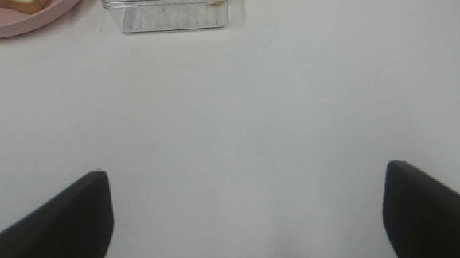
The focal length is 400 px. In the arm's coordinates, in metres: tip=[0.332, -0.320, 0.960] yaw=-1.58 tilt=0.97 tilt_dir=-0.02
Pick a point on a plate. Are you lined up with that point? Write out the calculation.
Plate: pixel (6, 21)
Spot straight below the gripper: below the image
Offset right in the image ≈ -0.253 m
Offset up in the image ≈ 0.279 m
Image right, in the arm's axes = (cos(yaw), sin(yaw)) = (cos(-1.58), sin(-1.58)) = (-0.009, -1.000)
Image up, in the arm's axes = (-sin(yaw), cos(yaw)) = (1.000, -0.009)
Move = offset right × image right + offset up × image up = -0.253 × (-0.009, -1.000) + 0.279 × (1.000, -0.009) = (0.281, 0.250) m
New position = tip + move = (0.332, -0.320) + (0.281, 0.250) = (0.613, -0.070) m
Distance to move = √(0.281² + 0.250²) = 0.376 m
Lined up (within 0.02 m)? 0.376 ≥ 0.02, so no
